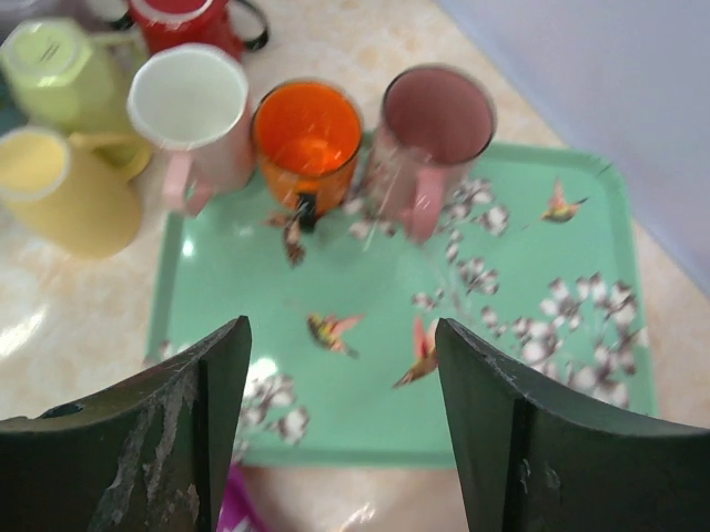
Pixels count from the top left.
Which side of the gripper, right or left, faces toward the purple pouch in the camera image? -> left
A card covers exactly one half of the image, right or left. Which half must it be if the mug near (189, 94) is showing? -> right
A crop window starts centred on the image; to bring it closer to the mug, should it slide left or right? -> left
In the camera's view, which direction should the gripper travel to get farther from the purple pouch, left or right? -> right
